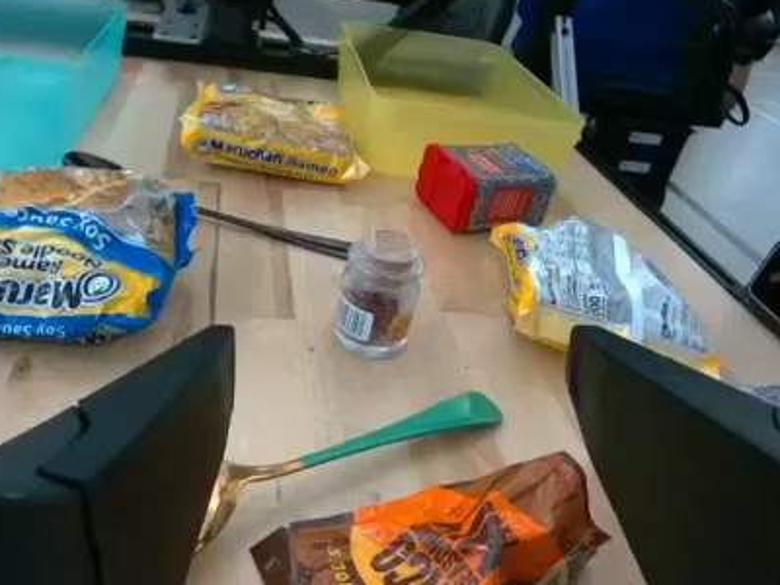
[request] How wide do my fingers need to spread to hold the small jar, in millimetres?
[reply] 38
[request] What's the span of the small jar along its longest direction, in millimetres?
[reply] 65
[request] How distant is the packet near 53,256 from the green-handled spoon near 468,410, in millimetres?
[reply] 209
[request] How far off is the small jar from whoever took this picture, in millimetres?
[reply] 308
